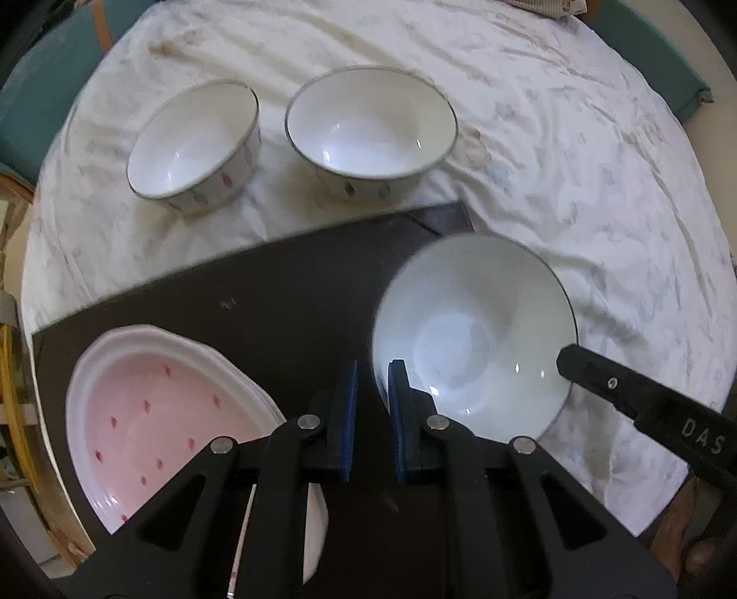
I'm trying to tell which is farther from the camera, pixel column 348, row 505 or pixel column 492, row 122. pixel column 492, row 122
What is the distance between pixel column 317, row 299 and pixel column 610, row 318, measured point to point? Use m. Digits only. 0.219
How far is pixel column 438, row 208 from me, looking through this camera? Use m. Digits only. 0.194
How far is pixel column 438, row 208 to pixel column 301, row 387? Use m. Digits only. 0.153
